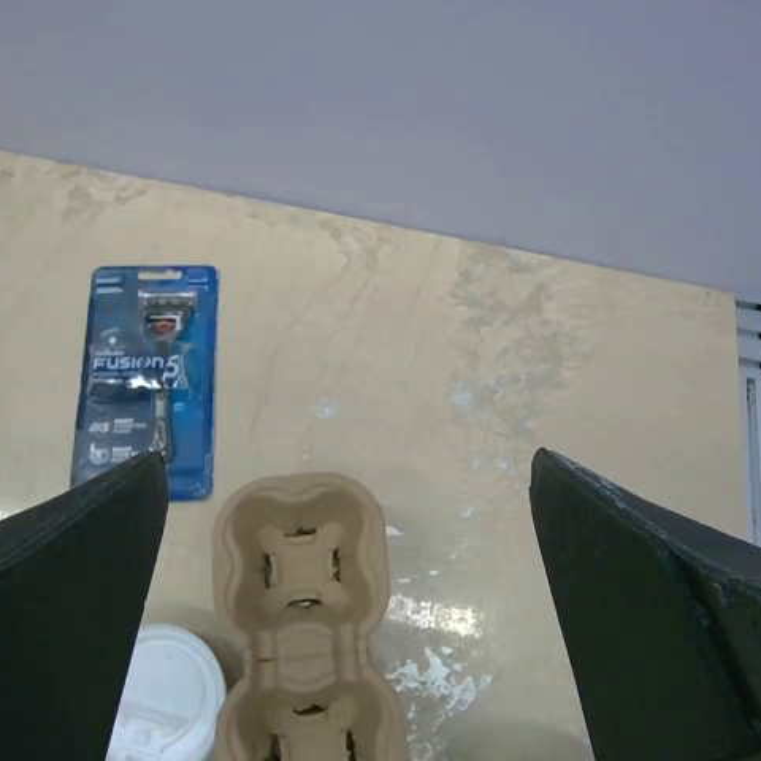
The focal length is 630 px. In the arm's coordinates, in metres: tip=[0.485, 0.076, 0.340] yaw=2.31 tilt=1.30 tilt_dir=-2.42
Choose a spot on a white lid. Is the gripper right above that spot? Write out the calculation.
White lid: pixel (173, 693)
Spot straight below the gripper: (325, 593)
Offset right in the image ≈ -0.094 m
Offset up in the image ≈ -0.060 m
Image right, in the arm's axes = (cos(yaw), sin(yaw)) = (cos(2.31), sin(2.31)) = (-0.674, 0.739)
Image up, in the arm's axes = (-sin(yaw), cos(yaw)) = (-0.739, -0.674)
Move = offset right × image right + offset up × image up = -0.094 × (-0.674, 0.739) + (-0.060) × (-0.739, -0.674) = (0.108, -0.029) m
Goal = tip + move = (0.485, 0.076) + (0.108, -0.029) = (0.593, 0.047) m
Distance to move = √(0.108² + (-0.029)²) = 0.112 m
Lined up (within 0.02 m)? 0.112 ≥ 0.02, so no
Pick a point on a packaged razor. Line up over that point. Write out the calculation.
Packaged razor: pixel (152, 316)
Spot straight below the gripper: (325, 593)
Offset right in the image ≈ -0.140 m
Offset up in the image ≈ 0.210 m
Image right, in the arm's axes = (cos(yaw), sin(yaw)) = (cos(2.31), sin(2.31)) = (-0.674, 0.739)
Image up, in the arm's axes = (-sin(yaw), cos(yaw)) = (-0.739, -0.674)
Move = offset right × image right + offset up × image up = -0.140 × (-0.674, 0.739) + 0.210 × (-0.739, -0.674) = (-0.061, -0.245) m
Goal = tip + move = (0.485, 0.076) + (-0.061, -0.245) = (0.424, -0.169) m
Distance to move = √((-0.061)² + (-0.245)²) = 0.252 m
Lined up before the move (within 0.02 m)? 0.252 ≥ 0.02, so no
